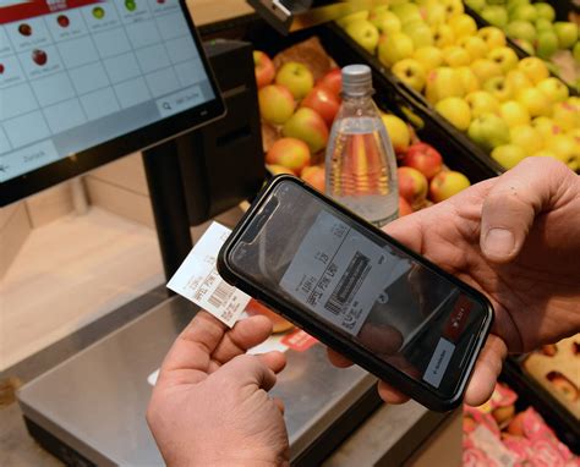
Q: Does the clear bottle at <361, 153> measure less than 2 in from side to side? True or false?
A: false
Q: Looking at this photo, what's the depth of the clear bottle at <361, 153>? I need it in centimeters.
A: 117.4
